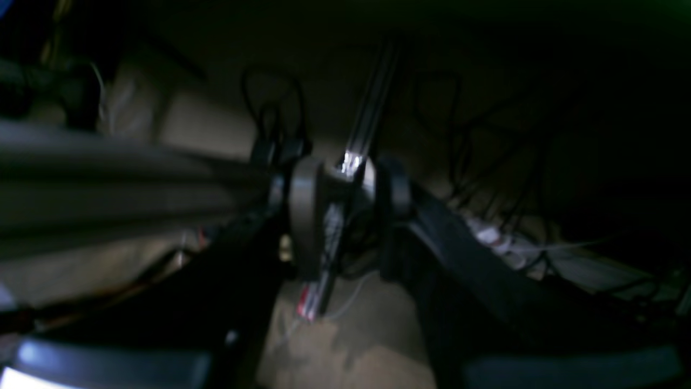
the point at (x=339, y=293) distance from lens (centimetres)	78.1
the metal rail at (x=372, y=114) distance from lens (centimetres)	67.4
the point at (x=297, y=75) distance from lens (centimetres)	75.0
the point at (x=188, y=25) distance from lens (centimetres)	83.5
the point at (x=323, y=68) distance from lens (centimetres)	72.8
the point at (x=332, y=28) distance from lens (centimetres)	71.6
